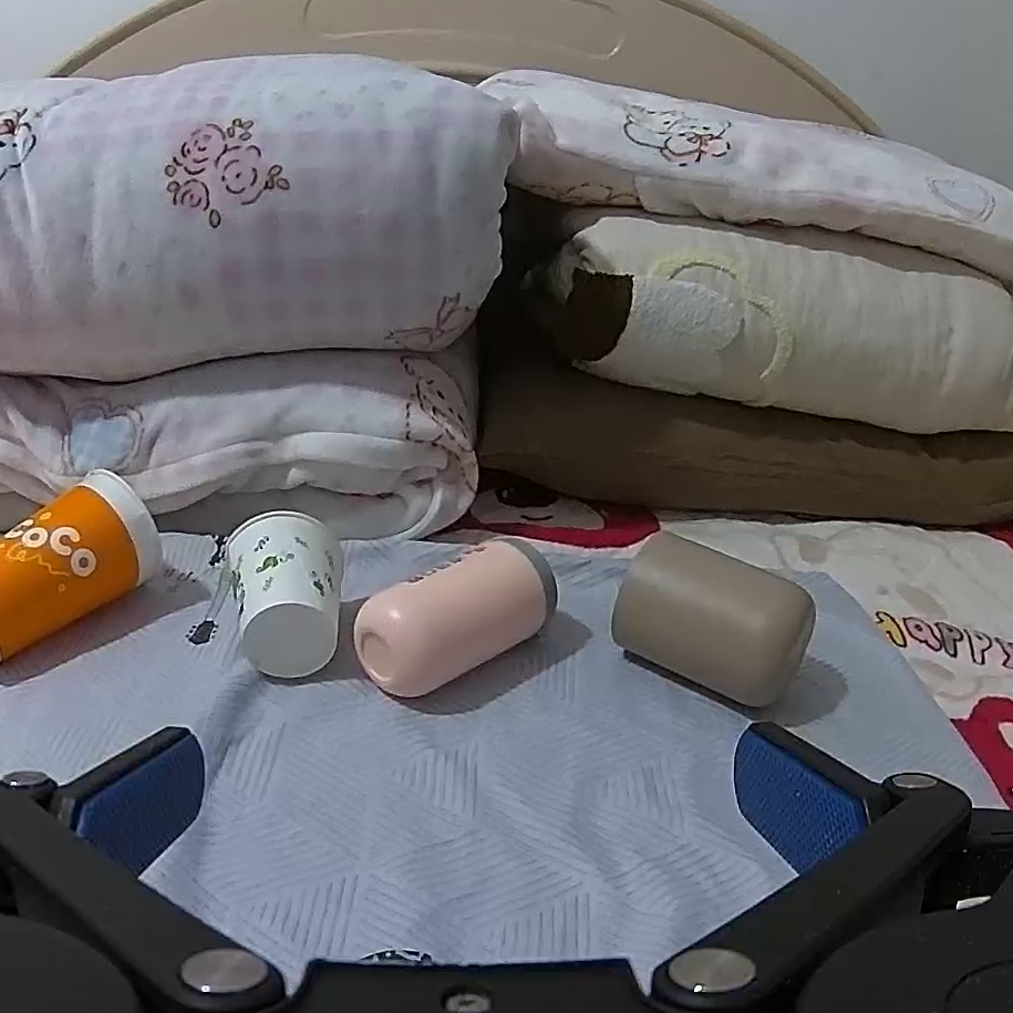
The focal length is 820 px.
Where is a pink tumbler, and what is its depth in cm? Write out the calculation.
Pixel: (466, 610)
Edges: (362, 665), (547, 564)
Size in the image = √((547 − 362)² + (665 − 564)²) = 211 px
Physical size ≈ 11.8 cm
Distance from the camera = focal length × physical size ÷ size in the image = 820 × 11.8 ÷ 211 = 45.9 cm
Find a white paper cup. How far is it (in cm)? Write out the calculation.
Pixel: (282, 560)
Edges: (235, 595), (339, 595)
Size in the image = 339 − 235 = 104 px
Physical size ≈ 5.6 cm
Distance from the camera = focal length × physical size ÷ size in the image = 820 × 5.6 ÷ 104 = 44.2 cm
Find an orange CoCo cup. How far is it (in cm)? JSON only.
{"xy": [91, 545], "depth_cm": 44.1}
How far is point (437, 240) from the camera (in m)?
0.505
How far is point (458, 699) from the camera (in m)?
0.435
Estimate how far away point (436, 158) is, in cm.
48.3
